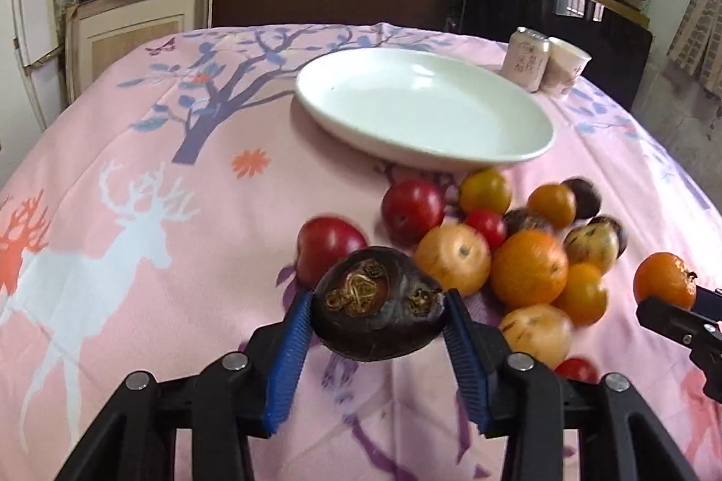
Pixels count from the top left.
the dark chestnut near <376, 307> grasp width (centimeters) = 4.5
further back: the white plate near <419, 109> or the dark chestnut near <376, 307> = white plate
